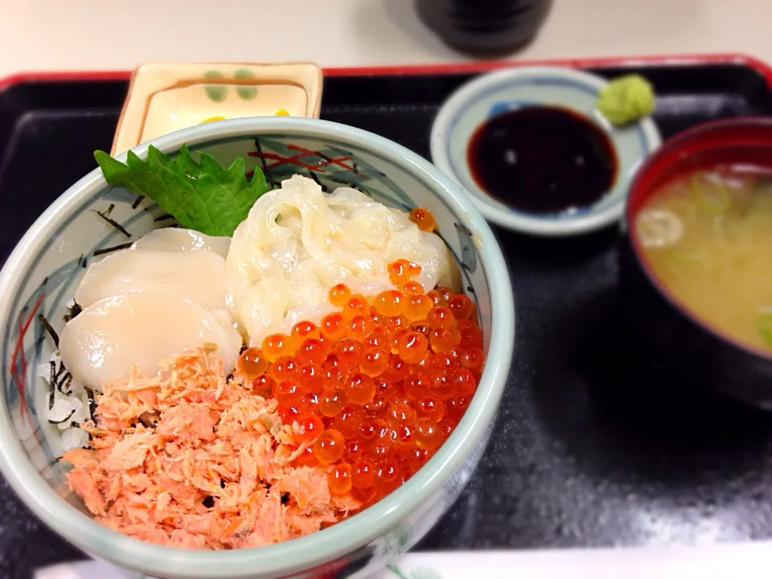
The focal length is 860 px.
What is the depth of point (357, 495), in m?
0.236
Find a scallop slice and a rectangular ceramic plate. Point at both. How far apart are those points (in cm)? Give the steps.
Scallop slice: pixel (139, 336), depth ≈ 25.8 cm
Rectangular ceramic plate: pixel (212, 96), depth ≈ 33.8 cm
Gap across the image ≈ 9.0 cm
Depth gap = 33.8 − 25.8 = 8.0 cm
Straight-line distance = √(gap across the image² + depth gap²) = √(9.0² + 8.0²) = 12.0 cm
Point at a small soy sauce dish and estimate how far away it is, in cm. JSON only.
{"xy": [540, 150], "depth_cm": 36.2}
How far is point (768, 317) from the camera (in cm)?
28.7
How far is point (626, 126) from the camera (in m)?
0.366
